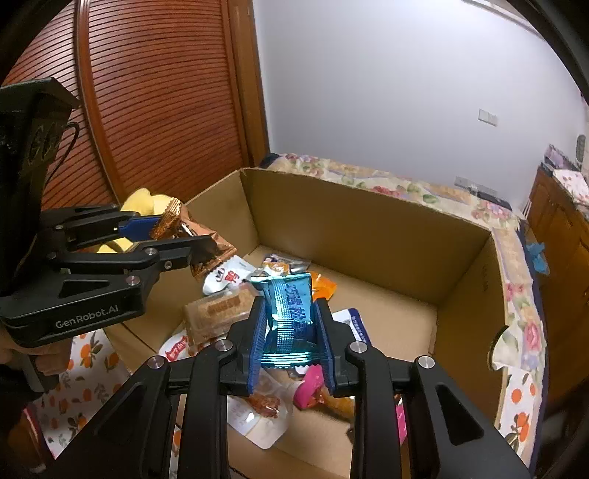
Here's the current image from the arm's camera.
Depth estimate for the pink packet at pixel (x=311, y=387), please. 0.167 meters
Say which is nearer to the lens: the surface at (x=325, y=224) or the copper foil snack packet at pixel (x=197, y=229). The copper foil snack packet at pixel (x=197, y=229)
Compute the depth of the orange packet at pixel (x=324, y=287) in camera coordinates. 0.263 meters
Looking from the camera, how much further away is the slatted wooden wardrobe at pixel (x=155, y=100) than the open cardboard box at pixel (x=368, y=236)? 0.364 meters
In this picture, how far from the camera is the shiny blue snack packet at pixel (x=289, y=313)? 0.111 meters
From the shiny blue snack packet at pixel (x=289, y=313), how far is the orange packet at pixel (x=324, y=287)? 0.159 meters
The surface at (x=353, y=95) and the surface at (x=304, y=375): which one is nearer to the camera? The surface at (x=304, y=375)
The surface at (x=426, y=401) and the surface at (x=276, y=350): which is further from the camera? The surface at (x=276, y=350)
